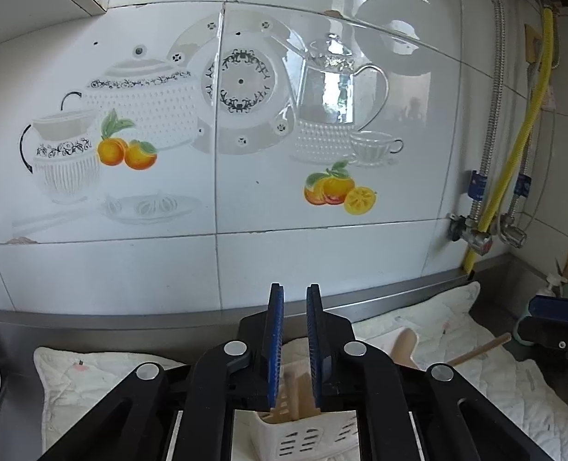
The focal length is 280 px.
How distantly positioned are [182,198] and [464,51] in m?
0.438

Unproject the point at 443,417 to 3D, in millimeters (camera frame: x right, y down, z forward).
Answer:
(35, 43, 46)

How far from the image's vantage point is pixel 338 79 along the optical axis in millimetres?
275

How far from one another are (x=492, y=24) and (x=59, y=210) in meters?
0.682

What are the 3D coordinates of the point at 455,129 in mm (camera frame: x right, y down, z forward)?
(250, -147, 344)

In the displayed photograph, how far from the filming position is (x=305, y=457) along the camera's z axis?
0.792 ft

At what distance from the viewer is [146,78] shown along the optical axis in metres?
0.222

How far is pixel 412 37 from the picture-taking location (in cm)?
27.0

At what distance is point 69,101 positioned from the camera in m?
0.203

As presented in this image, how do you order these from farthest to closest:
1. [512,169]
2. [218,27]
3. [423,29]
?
[512,169] → [423,29] → [218,27]

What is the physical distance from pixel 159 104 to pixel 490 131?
1.409 feet

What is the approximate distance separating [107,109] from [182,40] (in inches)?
3.87

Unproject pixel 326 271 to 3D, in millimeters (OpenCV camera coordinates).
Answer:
(57, 55, 378)

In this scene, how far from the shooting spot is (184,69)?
22.9 centimetres

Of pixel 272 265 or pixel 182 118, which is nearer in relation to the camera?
pixel 182 118

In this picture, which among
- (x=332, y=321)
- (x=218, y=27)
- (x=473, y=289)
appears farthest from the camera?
(x=473, y=289)

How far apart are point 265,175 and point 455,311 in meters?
0.458

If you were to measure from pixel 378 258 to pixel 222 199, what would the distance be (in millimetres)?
237

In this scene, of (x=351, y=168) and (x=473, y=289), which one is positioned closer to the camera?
(x=351, y=168)

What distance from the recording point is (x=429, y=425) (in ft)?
0.166

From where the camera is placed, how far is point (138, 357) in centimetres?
30.7

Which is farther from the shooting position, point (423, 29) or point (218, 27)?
point (423, 29)

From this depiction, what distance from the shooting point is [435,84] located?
0.306 metres
